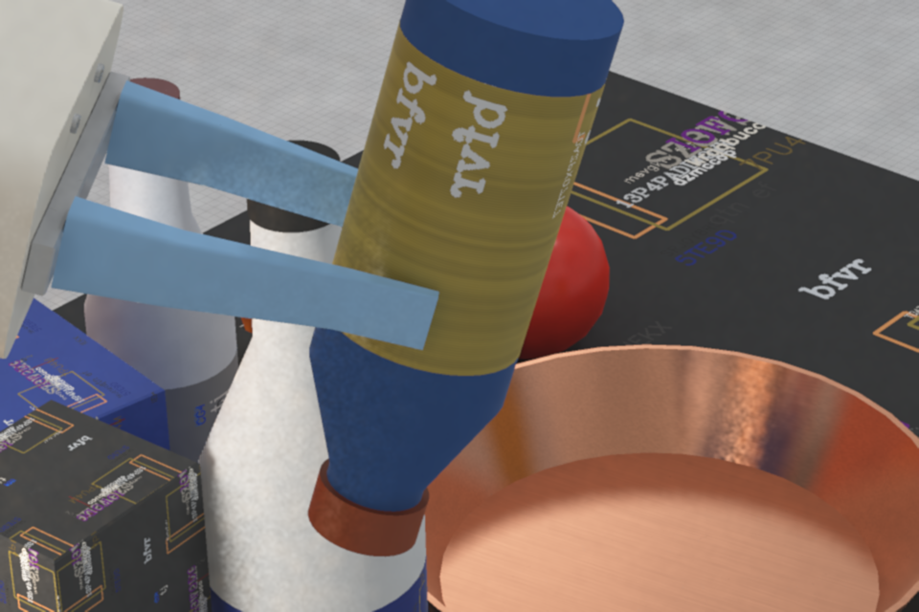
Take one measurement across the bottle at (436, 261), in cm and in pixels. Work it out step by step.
Physical span ≈ 5.2 cm
Edge pixels: (341, 232), (538, 293)
Span in the image = √((538 - 341)² + (293 - 232)²) = 206 px
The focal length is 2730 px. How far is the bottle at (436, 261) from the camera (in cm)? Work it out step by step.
Distance from the camera = focal length · physical span / span in the image = 2730 · 5.2 / 206 = 68.9 cm
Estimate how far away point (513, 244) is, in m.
0.664
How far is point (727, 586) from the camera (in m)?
1.151
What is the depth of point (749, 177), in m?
1.475
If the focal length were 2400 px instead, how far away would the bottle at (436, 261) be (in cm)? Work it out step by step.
Distance from the camera = focal length · physical span / span in the image = 2400 · 5.2 / 206 = 60.6 cm
